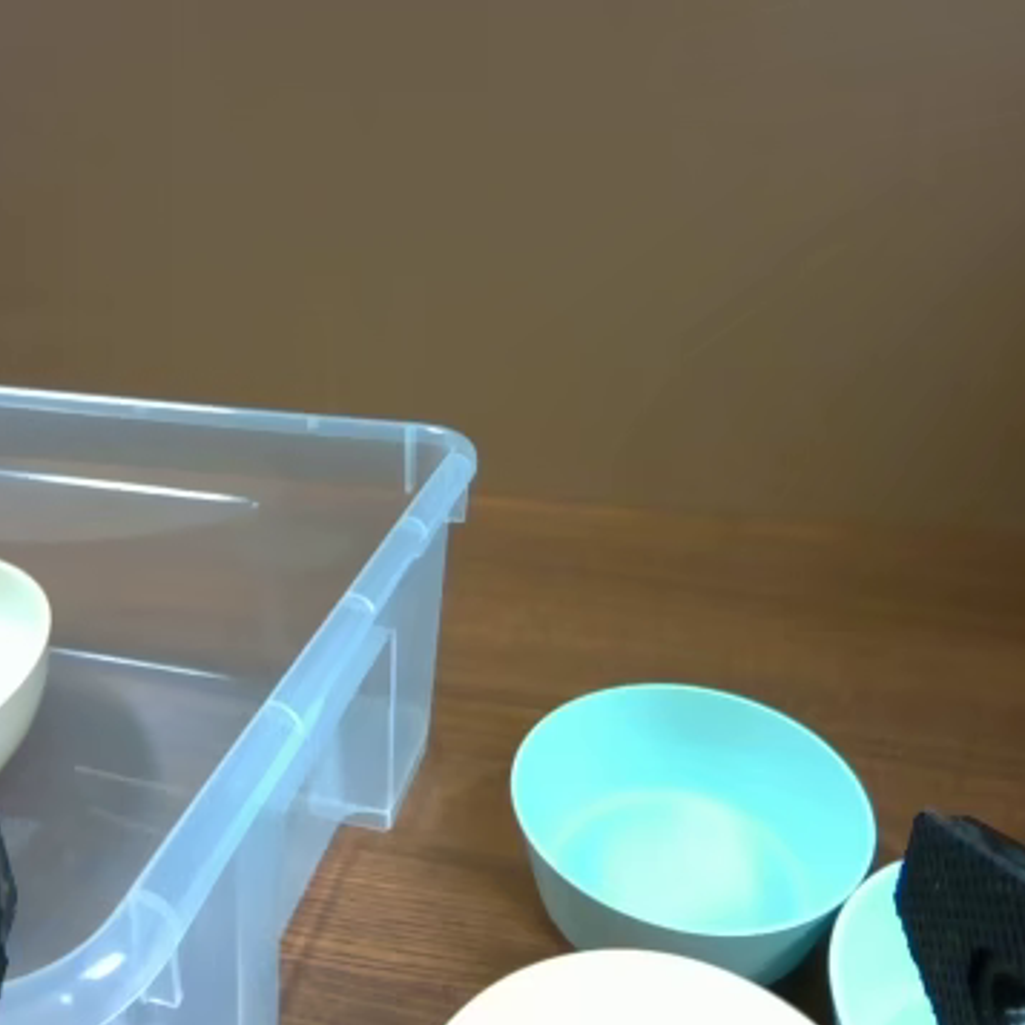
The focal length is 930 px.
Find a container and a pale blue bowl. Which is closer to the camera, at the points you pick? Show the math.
Container: at (231, 532), depth ≈ 40.7 cm
Pale blue bowl: at (690, 802), depth ≈ 36.3 cm
Comparison: 36.3 < 40.7
Closer: pale blue bowl
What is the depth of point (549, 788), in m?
0.340
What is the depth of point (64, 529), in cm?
42.8
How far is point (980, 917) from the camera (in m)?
0.082
